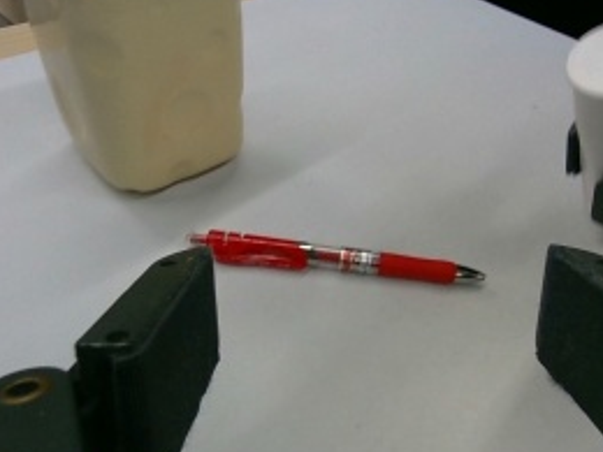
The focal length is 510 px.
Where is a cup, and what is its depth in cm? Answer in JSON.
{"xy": [135, 24], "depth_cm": 20.5}
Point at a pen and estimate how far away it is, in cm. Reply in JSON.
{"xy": [251, 249], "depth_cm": 24.7}
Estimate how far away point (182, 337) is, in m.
0.079
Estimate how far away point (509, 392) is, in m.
0.219
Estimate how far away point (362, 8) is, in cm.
49.6
